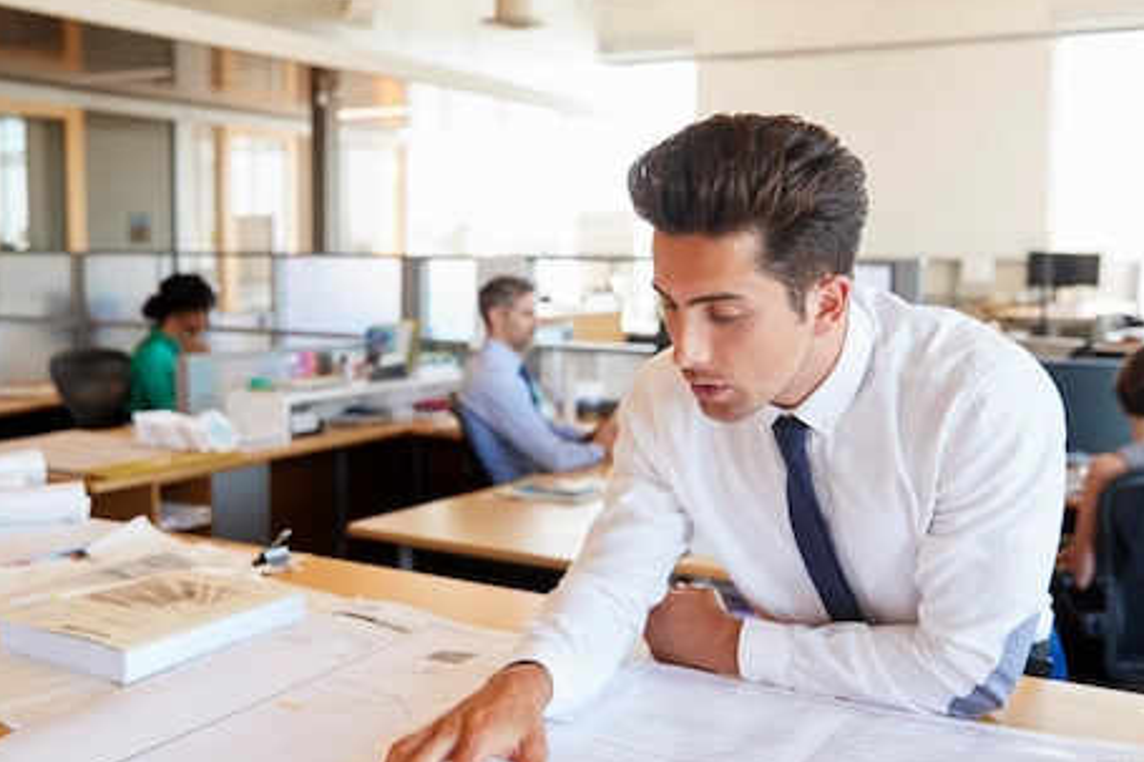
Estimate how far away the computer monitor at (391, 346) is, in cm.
498.8
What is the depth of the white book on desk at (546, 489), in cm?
356.2
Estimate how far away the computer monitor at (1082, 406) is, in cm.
404.7
